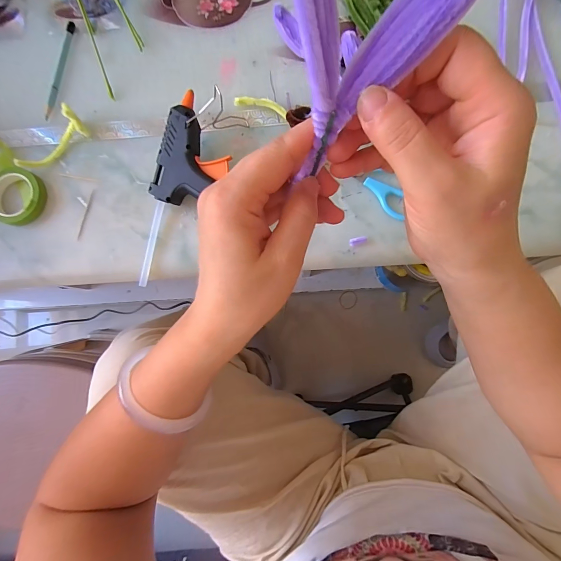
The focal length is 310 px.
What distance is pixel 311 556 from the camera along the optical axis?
32.9 centimetres

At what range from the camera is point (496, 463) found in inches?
14.58

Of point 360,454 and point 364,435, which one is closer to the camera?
point 360,454

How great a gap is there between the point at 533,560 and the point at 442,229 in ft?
1.289

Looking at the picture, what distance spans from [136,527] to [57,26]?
543 millimetres

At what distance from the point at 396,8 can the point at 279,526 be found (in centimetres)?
46.0

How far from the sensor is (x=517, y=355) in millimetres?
194

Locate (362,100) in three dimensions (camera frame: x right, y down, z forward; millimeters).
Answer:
(38, -83, 142)

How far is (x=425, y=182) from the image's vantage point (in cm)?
13.7

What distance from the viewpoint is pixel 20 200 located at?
1.142 feet

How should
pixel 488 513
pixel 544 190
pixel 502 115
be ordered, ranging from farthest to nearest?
pixel 488 513 → pixel 544 190 → pixel 502 115

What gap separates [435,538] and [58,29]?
694mm

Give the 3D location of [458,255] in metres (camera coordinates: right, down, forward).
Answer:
(0.088, -0.012, 0.152)

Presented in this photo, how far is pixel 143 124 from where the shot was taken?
1.164ft

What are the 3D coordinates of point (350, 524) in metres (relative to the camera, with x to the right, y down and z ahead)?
(0.078, 0.269, 0.338)

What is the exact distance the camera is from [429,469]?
387 mm

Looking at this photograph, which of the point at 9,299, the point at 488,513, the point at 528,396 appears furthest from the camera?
the point at 9,299

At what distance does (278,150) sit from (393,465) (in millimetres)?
417

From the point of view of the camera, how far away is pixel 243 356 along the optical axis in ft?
1.685

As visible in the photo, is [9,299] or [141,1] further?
[9,299]

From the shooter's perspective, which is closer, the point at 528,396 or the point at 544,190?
the point at 528,396

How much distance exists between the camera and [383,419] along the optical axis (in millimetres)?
523

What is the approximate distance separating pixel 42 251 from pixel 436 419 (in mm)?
548
